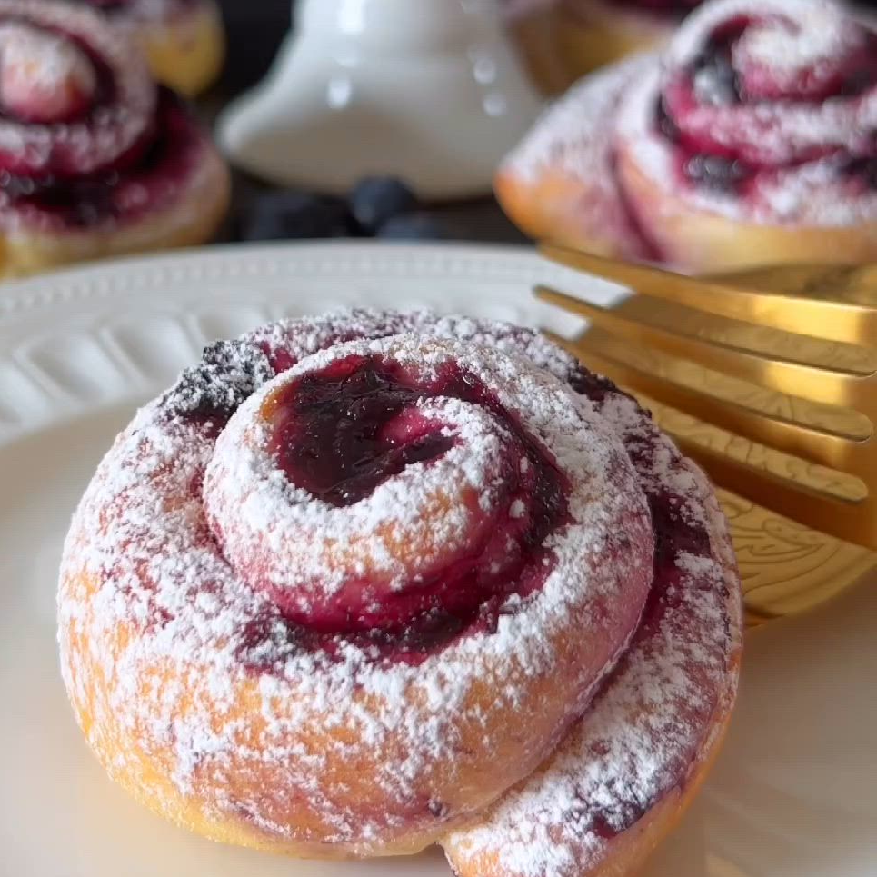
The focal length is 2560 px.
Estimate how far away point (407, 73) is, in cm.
53.2
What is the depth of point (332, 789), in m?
0.282
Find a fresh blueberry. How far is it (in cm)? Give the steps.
Position in the image: (296, 217)
Edge pixels: (245, 221), (348, 215)
Size in pixels = √((348 − 245)² + (221 − 215)²) = 103 px
Actual size ≈ 1.9 cm
Depth = focal length × actual size ÷ size in pixels = 2560 × 1.9 ÷ 103 = 47.2 cm
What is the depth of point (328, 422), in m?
0.296
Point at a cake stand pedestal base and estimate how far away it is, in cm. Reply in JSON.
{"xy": [392, 30], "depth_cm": 53.6}
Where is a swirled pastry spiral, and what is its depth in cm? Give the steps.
Position in the image: (406, 606)
Edge pixels: (75, 517), (731, 701)
Size in pixels = √((731 − 75)² + (701 − 517)²) = 681 px
Actual size ≈ 7.7 cm
Depth = focal length × actual size ÷ size in pixels = 2560 × 7.7 ÷ 681 = 28.9 cm
